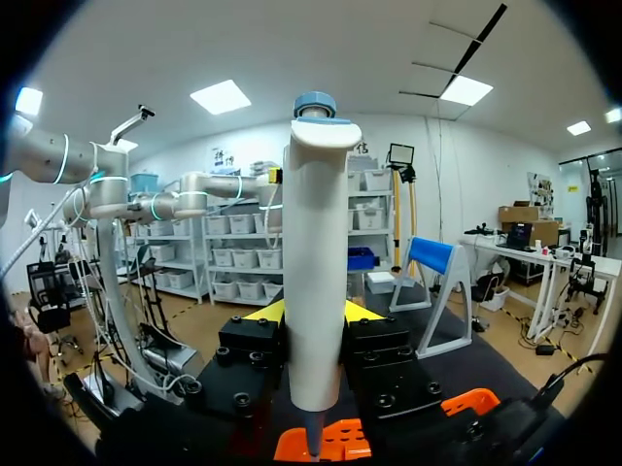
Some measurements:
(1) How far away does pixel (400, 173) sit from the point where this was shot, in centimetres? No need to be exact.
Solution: Around 231 centimetres.
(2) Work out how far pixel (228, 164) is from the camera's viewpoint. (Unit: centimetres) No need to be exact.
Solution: The depth is 287 centimetres.
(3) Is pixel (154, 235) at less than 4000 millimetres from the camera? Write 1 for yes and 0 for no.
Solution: 1
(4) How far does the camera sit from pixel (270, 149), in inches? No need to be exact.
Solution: Roughly 110 inches.
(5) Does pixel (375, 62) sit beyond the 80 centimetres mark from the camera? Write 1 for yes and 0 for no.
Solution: 1
